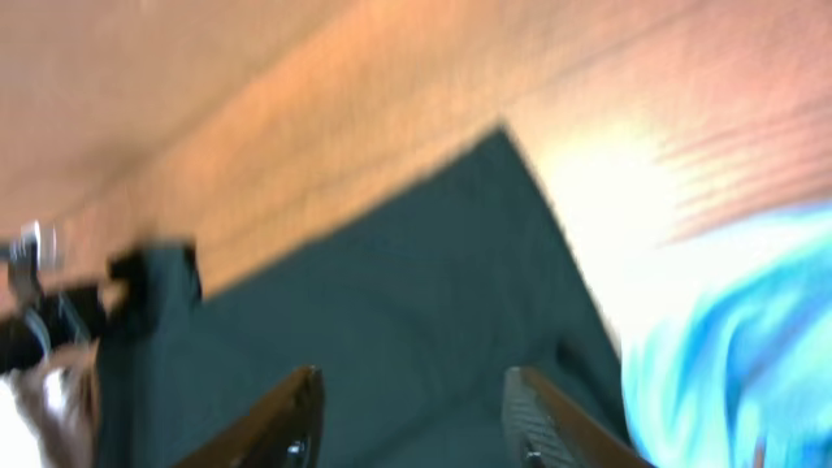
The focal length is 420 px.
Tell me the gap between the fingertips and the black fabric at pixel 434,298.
23.7 cm
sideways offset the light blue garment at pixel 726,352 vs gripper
17.1 cm right
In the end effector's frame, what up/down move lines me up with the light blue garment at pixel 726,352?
8.4 cm down
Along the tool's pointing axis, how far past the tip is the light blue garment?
11.0 cm
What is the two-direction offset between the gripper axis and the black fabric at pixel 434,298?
1.6 cm right, then 11.3 cm down
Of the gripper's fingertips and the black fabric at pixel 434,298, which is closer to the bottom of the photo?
the gripper's fingertips
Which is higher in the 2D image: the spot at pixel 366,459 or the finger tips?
the finger tips
